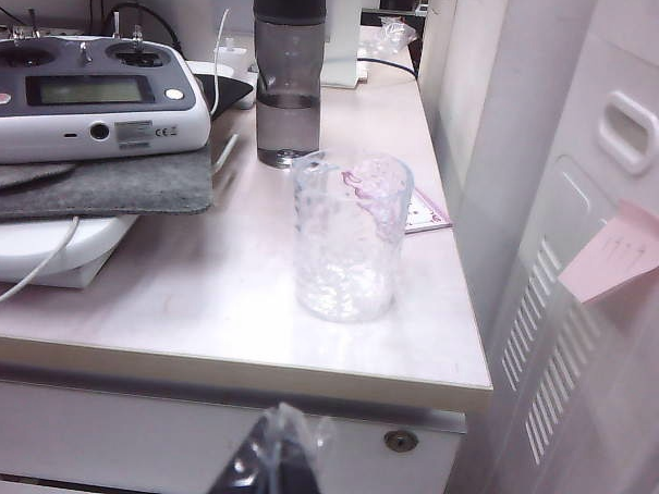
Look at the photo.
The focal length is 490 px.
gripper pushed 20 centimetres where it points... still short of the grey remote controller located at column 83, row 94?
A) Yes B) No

A

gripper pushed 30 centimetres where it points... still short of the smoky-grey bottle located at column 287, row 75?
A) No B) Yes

B

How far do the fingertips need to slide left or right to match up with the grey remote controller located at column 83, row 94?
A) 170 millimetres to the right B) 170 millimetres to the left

B

